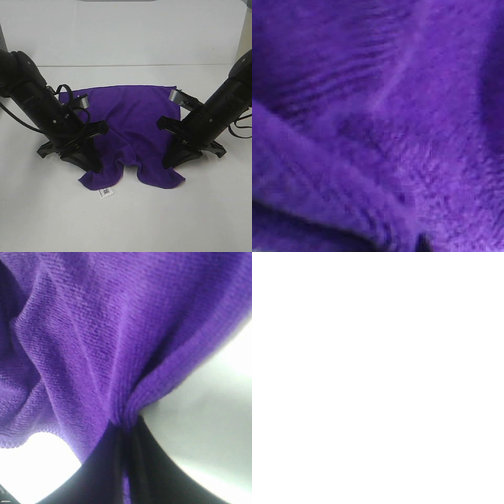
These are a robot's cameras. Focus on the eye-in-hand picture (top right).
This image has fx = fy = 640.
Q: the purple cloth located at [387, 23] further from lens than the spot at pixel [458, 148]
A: no
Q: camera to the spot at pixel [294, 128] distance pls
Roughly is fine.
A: 99 mm
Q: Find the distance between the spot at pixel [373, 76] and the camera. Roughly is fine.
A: 104 mm
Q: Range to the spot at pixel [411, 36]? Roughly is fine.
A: 107 mm
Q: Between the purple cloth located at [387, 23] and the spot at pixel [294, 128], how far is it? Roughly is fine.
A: 22 mm
